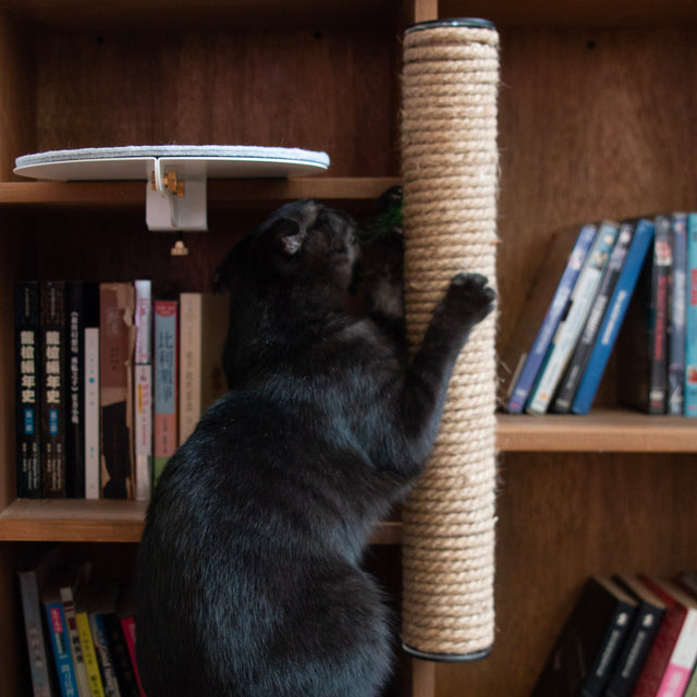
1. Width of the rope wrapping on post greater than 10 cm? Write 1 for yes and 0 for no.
0
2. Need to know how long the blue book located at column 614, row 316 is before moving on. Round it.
Roughly 19 cm
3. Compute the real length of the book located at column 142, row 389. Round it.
Roughly 21 cm
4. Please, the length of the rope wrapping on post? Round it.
Roughly 53 cm
